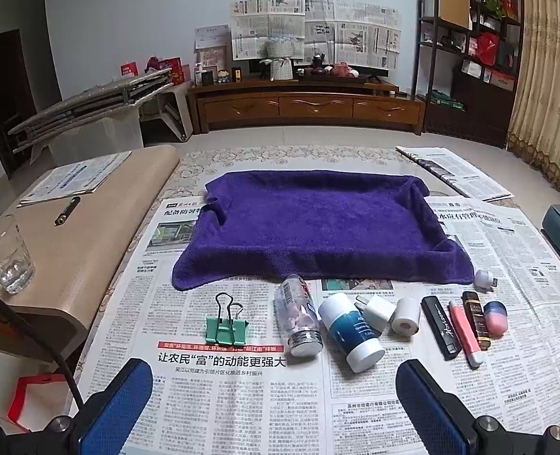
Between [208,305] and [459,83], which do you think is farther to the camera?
[459,83]

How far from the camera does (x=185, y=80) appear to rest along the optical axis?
2.123m

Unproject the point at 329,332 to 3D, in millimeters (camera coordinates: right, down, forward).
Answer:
(49, 102, 268)

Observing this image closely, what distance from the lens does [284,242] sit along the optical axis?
15.57 inches

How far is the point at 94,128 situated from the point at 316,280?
145.8cm

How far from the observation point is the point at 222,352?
26.8 centimetres

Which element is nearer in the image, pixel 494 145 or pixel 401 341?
pixel 401 341

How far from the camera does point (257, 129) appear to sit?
216.1 centimetres

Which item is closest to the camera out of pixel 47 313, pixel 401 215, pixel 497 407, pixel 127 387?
pixel 127 387

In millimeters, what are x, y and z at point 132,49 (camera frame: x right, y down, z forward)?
(-1266, -1668, 2015)

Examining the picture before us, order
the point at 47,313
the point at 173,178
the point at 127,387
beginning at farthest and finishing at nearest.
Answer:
the point at 173,178 → the point at 47,313 → the point at 127,387

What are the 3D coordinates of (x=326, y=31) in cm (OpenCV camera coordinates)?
(35.0, -152.9, 185.8)

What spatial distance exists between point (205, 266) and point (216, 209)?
100mm

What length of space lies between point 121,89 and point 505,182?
2.400m

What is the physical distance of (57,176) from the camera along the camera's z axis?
581mm

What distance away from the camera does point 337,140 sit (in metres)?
1.935

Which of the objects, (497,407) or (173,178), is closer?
(497,407)

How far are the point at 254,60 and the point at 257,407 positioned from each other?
2315 mm

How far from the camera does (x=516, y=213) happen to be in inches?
19.09

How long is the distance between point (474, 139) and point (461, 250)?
8.716 feet

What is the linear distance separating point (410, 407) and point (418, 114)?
8.160 feet

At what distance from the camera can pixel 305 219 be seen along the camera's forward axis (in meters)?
0.437

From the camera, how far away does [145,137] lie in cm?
215.2
